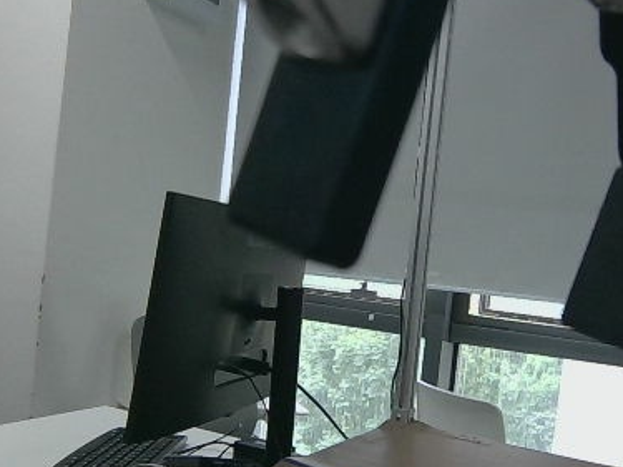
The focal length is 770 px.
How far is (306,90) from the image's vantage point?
0.336 ft

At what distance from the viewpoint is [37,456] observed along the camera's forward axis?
128.4 centimetres

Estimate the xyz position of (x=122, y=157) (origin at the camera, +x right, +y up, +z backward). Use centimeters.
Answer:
(-58.2, 23.4, -244.2)

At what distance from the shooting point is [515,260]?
2.448 metres

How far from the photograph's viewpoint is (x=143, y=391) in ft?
3.098

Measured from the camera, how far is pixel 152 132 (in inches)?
100.61

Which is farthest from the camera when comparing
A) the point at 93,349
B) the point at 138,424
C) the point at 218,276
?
the point at 93,349

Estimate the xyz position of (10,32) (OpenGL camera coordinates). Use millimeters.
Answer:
(-858, 574, -2303)

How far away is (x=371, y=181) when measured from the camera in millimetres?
102

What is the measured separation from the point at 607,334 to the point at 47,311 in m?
2.236

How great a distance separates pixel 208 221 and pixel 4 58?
1.555 metres

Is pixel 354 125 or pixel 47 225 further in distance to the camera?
pixel 47 225

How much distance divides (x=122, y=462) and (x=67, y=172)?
1222mm

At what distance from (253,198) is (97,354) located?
95.36 inches

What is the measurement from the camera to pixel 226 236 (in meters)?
1.086

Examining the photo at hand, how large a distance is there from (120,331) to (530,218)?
1.361 metres

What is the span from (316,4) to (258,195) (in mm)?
27

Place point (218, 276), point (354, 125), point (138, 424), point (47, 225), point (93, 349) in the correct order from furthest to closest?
point (93, 349) > point (47, 225) > point (218, 276) > point (138, 424) > point (354, 125)

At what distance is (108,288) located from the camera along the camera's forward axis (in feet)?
7.972

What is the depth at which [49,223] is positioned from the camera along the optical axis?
2.209 metres

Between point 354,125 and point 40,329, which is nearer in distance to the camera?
point 354,125

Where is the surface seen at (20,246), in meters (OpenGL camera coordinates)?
(-0.822, -0.040, -2.248)
